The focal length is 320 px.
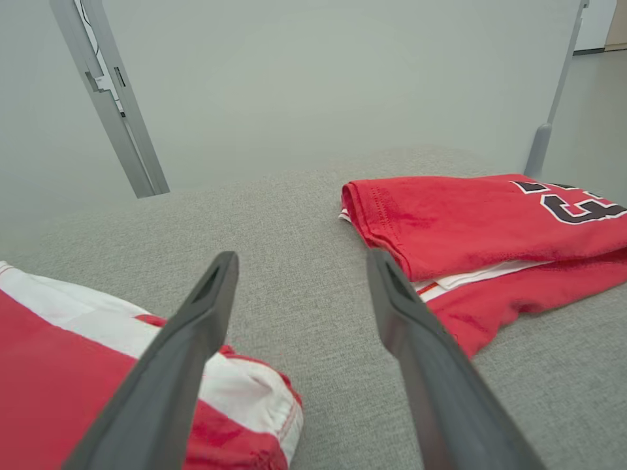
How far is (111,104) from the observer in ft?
1.931

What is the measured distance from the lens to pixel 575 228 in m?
0.248

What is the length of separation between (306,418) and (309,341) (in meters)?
0.046

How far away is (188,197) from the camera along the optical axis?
0.398 m

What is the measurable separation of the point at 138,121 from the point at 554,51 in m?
0.942

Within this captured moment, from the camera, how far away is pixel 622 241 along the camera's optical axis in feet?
0.774

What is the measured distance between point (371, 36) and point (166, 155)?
0.487 meters

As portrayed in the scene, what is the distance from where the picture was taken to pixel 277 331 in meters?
0.213

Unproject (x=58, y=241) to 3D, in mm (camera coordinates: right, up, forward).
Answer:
(-274, -8, 322)

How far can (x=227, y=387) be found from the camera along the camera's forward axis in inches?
5.50

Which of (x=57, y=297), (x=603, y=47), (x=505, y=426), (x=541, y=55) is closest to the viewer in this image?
(x=505, y=426)

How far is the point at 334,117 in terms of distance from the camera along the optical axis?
71.8cm

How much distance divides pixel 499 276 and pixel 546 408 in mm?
82

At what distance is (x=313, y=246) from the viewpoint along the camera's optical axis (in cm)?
28.2

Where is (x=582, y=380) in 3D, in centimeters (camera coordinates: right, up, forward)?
(14.9, -8.0, 18.2)

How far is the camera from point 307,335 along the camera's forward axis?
20.9cm

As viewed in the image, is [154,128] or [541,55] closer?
[154,128]

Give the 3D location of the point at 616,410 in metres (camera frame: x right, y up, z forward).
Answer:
(0.157, -0.091, 0.169)

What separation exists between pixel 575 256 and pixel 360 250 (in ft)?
0.490

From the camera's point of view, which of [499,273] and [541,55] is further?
[541,55]

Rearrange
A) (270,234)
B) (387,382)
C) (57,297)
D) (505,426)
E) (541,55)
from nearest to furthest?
(505,426)
(387,382)
(57,297)
(270,234)
(541,55)

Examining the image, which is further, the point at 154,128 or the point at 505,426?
the point at 154,128

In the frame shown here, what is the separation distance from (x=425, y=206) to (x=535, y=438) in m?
0.170
